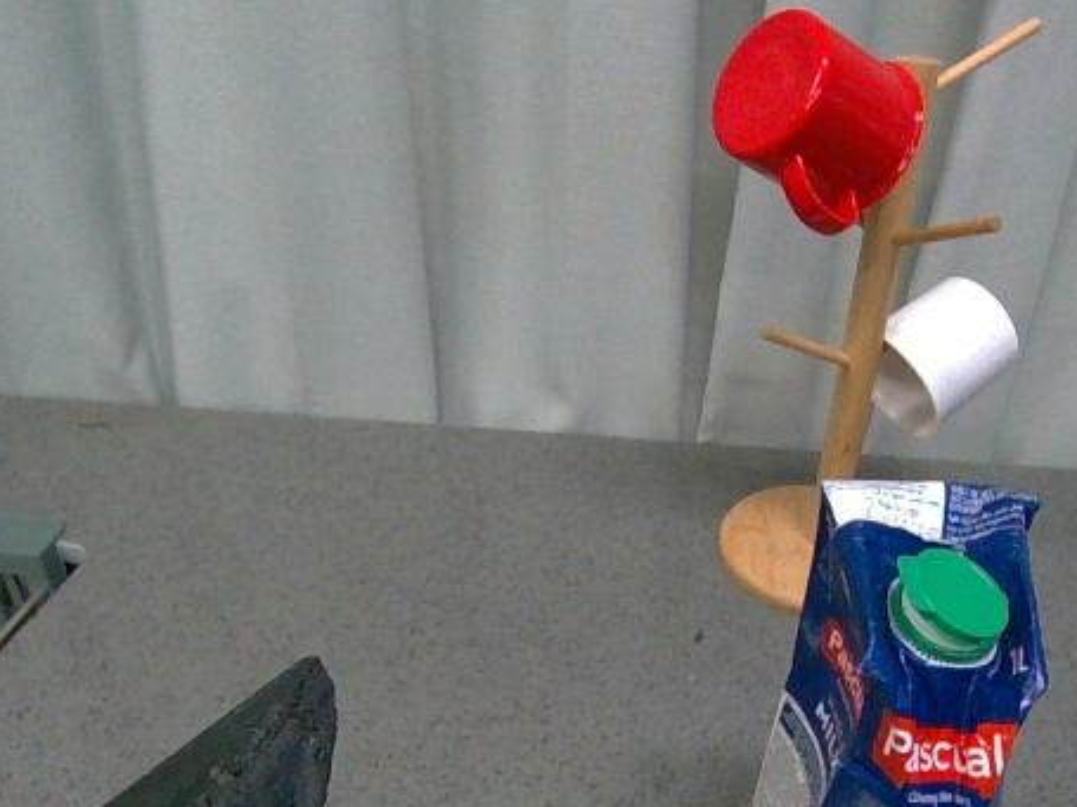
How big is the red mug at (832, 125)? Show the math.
Physical span ≈ 9.3 cm
Opposite edges: (741, 42), (896, 184)
Span in pixels = √((896 - 741)² + (184 - 42)²) = 210 px
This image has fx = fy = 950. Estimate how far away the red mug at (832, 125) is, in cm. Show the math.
Distance = focal length × physical span / span in pixels = 950 × 9.3 / 210 = 42.1 cm
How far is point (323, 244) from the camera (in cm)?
64.1
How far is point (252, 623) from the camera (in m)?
0.519
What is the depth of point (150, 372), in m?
0.716
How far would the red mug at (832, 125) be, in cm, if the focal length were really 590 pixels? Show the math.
Distance = focal length × physical span / span in pixels = 590 × 9.3 / 210 = 26.1 cm
